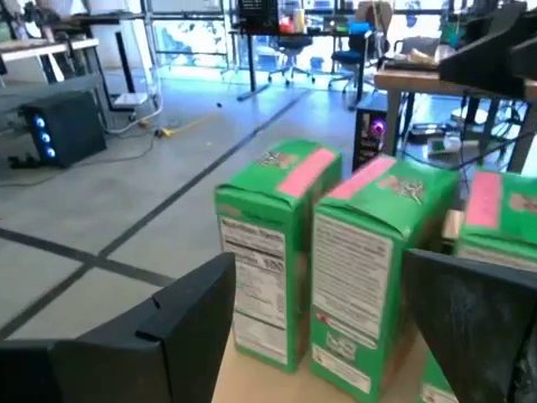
The green boxes @ <369, 263>: still ahead of the fingertips after they advance 7 cm in the direction they face?
(A) No (B) Yes
-> A
Must the end effector translate rightward to align with the green boxes @ <369, 263>?
(A) Yes (B) No
-> A
